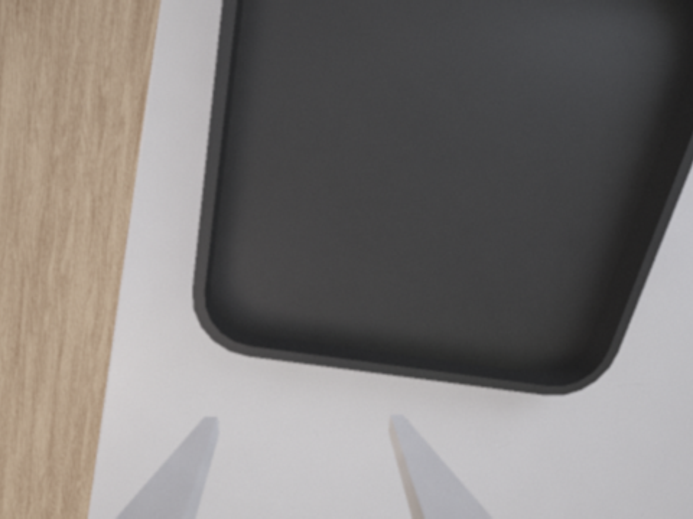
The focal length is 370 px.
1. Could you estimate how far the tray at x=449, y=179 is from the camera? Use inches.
8
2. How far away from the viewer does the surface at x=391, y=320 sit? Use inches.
9
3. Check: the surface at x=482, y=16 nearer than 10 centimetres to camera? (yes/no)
no
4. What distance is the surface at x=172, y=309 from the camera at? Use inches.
8
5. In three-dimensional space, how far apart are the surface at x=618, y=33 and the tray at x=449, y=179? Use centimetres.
11
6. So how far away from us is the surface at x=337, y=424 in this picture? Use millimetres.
244
